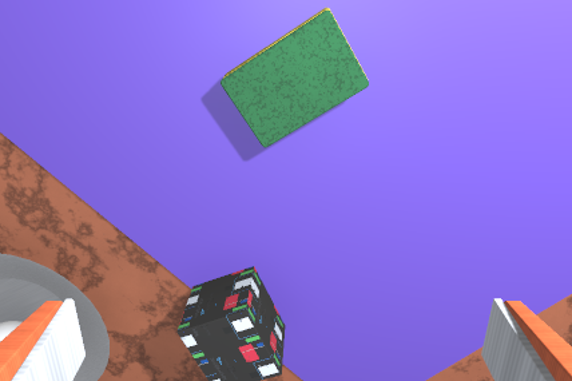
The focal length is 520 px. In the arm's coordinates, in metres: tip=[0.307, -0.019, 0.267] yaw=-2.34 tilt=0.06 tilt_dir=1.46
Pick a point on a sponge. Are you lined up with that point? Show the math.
Sponge: at (296, 78)
Going straight down, the gripper lands at: (304, 53)
Gap right in the image ≈ -0.006 m
Gap up in the image ≈ -0.017 m
Image right, in the arm's axes = (cos(yaw), sin(yaw)) = (cos(-2.34), sin(-2.34)) = (-0.696, -0.718)
Image up, in the arm's axes = (-sin(yaw), cos(yaw)) = (0.718, -0.696)
Move = gap right × image right + gap up × image up = -0.006 × (-0.696, -0.718) + (-0.017) × (0.718, -0.696) = (-0.008, 0.016) m
New position = tip + move = (0.307, -0.019) + (-0.008, 0.016) = (0.299, -0.003) m
Distance to move = √((-0.008)² + 0.016²) = 0.018 m
Lined up (within 0.02 m)? 0.018 < 0.02, so yes
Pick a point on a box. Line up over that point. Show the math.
Box: at (234, 330)
Going straight down, the gripper lands at: (304, 53)
Gap right in the image ≈ -0.051 m
Gap up in the image ≈ -0.209 m
Image right, in the arm's axes = (cos(yaw), sin(yaw)) = (cos(-2.34), sin(-2.34)) = (-0.696, -0.718)
Image up, in the arm's axes = (-sin(yaw), cos(yaw)) = (0.718, -0.696)
Move = gap right × image right + gap up × image up = -0.051 × (-0.696, -0.718) + (-0.209) × (0.718, -0.696) = (-0.115, 0.182) m
New position = tip + move = (0.307, -0.019) + (-0.115, 0.182) = (0.192, 0.163) m
Distance to move = √((-0.115)² + 0.182²) = 0.215 m
Lined up to begin with (within 0.02 m)? 0.215 ≥ 0.02, so no
